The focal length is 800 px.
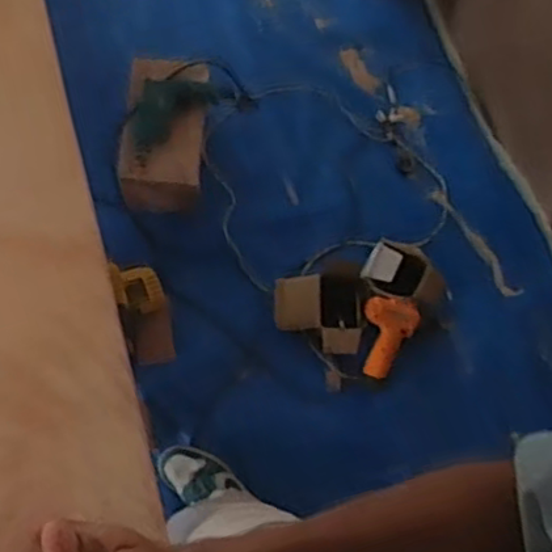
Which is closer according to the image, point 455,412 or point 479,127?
point 455,412

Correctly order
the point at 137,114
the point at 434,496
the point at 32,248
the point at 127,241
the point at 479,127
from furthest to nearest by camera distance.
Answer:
the point at 479,127 → the point at 127,241 → the point at 137,114 → the point at 32,248 → the point at 434,496

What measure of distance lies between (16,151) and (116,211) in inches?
32.89

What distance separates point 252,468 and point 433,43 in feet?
4.271

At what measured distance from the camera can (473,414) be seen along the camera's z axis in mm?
1803

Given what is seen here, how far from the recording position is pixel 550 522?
1.458 ft

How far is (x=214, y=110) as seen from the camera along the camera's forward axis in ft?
6.287

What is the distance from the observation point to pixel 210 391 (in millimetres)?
1797

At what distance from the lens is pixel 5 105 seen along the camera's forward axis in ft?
3.639

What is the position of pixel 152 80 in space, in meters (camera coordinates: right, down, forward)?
(-0.281, -0.445, 1.820)

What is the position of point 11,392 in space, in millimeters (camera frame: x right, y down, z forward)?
(-327, 144, 968)

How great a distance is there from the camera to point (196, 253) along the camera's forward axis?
189.3cm

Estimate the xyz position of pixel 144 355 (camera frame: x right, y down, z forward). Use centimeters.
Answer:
(-29.1, 17.7, 175.5)

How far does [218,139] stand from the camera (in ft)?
6.393

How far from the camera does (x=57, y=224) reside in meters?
1.039

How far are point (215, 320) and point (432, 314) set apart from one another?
51.8 cm

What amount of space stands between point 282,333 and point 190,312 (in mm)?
220

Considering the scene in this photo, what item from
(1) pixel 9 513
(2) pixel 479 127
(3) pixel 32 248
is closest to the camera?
(1) pixel 9 513

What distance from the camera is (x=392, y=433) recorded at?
176.3 cm

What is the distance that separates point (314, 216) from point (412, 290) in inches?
11.72

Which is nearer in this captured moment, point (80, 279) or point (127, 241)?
point (80, 279)

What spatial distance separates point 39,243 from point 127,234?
0.919 m

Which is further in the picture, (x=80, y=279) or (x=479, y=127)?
(x=479, y=127)
